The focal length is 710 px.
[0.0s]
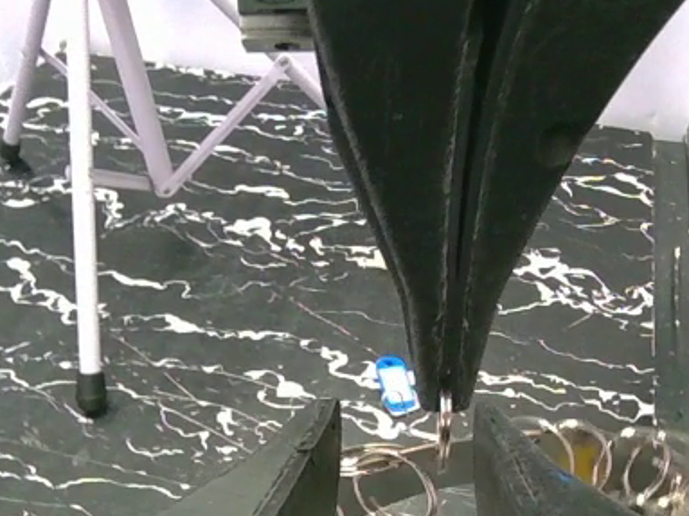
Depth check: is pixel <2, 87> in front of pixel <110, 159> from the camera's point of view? no
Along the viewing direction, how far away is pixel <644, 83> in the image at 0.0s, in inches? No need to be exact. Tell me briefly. Its depth is about 29 in.
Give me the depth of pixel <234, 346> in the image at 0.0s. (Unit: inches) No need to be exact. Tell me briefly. 21 in.
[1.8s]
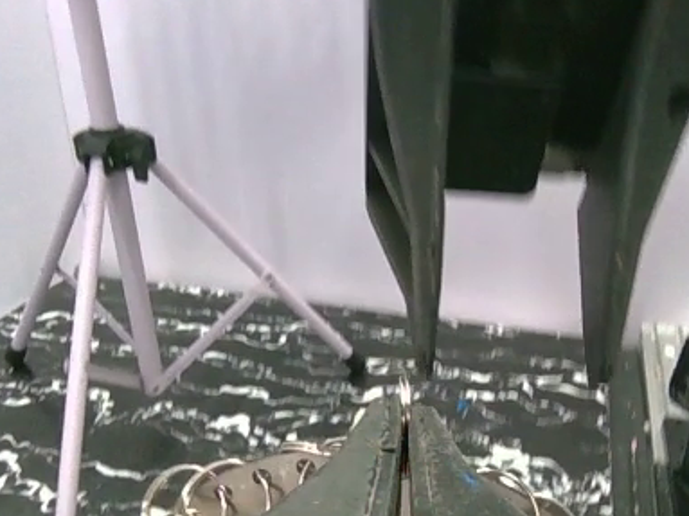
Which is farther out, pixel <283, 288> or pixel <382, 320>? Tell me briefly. Pixel <382, 320> is deeper.
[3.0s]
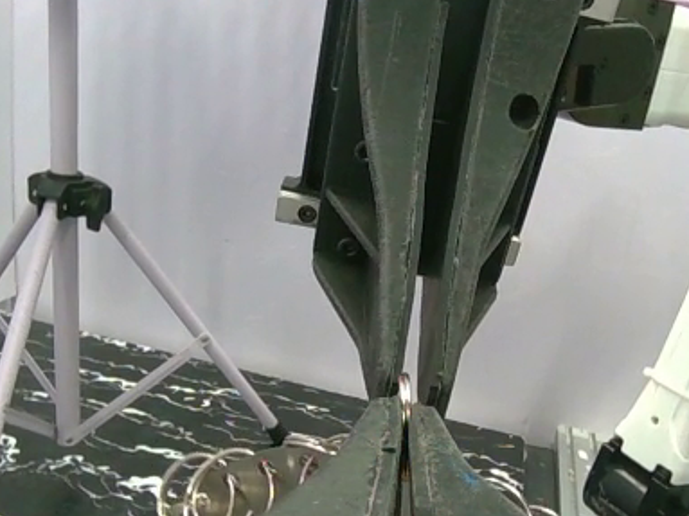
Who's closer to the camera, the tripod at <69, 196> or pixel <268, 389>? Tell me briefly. It looks like the tripod at <69, 196> is nearer.
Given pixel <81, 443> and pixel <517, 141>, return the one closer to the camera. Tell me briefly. It looks like pixel <517, 141> is nearer.
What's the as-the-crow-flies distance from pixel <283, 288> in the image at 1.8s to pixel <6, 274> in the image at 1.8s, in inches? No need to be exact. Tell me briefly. About 16 in, straight-line.
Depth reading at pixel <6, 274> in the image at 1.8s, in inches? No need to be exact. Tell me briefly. Roughly 35 in.
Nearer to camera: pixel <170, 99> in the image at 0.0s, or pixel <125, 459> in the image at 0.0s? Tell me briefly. It looks like pixel <125, 459> in the image at 0.0s is nearer.
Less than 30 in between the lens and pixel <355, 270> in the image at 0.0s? yes
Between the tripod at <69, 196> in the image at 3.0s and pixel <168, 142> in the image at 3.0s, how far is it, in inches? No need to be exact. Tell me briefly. About 13 in apart.
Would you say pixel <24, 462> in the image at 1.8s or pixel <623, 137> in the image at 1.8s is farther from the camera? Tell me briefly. Pixel <24, 462> in the image at 1.8s lies farther out.
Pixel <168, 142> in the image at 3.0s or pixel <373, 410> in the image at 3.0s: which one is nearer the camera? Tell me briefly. It's pixel <373, 410> in the image at 3.0s.
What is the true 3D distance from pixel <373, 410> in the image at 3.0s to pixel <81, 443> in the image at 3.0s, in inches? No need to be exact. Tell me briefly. The distance is about 25 in.
